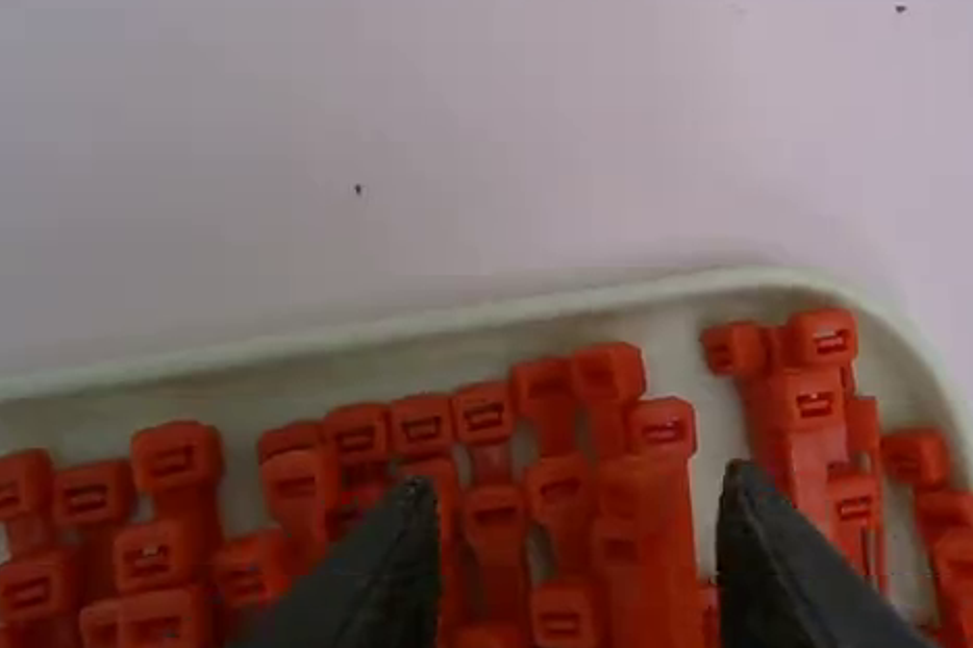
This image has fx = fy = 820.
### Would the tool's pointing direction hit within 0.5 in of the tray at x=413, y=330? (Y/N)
N

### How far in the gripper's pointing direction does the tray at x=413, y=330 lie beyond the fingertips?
Estimated 3.2 cm.

